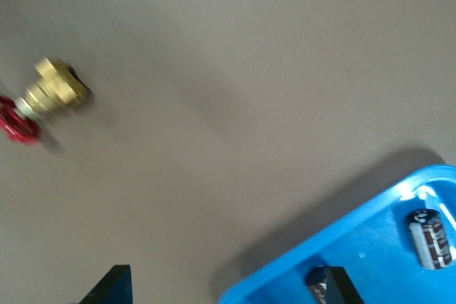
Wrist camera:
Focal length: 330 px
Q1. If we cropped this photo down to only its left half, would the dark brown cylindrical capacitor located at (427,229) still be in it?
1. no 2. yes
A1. 1

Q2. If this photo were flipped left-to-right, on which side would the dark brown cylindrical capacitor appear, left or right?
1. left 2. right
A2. 1

